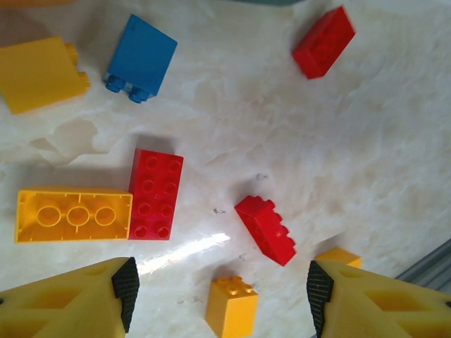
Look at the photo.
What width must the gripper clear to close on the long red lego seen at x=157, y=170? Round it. 3 centimetres
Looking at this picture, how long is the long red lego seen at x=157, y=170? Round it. 6 centimetres
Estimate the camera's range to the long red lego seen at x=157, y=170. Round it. 19 centimetres
